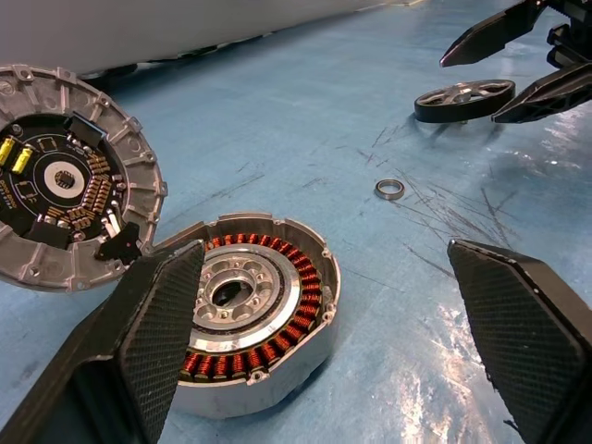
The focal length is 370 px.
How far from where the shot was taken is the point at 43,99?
0.15 meters

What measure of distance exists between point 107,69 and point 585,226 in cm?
54.7

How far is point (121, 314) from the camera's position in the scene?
6.7cm

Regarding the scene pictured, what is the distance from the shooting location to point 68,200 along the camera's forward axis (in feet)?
0.50

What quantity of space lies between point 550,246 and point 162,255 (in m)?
0.21

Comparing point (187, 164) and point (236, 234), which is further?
point (187, 164)

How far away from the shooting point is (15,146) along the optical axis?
138 millimetres

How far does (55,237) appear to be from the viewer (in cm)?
14.5

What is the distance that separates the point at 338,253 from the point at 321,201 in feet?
0.18

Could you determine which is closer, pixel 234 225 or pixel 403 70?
pixel 234 225

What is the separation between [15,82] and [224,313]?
0.399 ft

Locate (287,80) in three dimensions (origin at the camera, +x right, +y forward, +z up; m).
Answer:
(-0.011, 0.469, 0.186)

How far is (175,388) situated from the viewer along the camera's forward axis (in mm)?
83

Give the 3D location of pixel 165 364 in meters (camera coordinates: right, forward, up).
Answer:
(-0.028, 0.077, -0.030)

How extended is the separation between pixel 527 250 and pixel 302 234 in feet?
0.43

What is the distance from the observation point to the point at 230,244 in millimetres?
183

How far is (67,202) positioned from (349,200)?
0.17 meters

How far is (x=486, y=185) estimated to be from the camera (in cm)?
25.3

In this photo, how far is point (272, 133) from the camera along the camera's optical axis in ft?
1.13

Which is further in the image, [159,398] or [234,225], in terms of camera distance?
[234,225]

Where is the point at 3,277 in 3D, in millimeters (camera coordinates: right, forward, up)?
(-103, 127, -18)

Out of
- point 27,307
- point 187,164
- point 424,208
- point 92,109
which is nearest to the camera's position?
point 92,109

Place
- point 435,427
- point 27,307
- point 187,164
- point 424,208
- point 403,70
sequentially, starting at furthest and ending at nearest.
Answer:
point 403,70 → point 187,164 → point 424,208 → point 27,307 → point 435,427
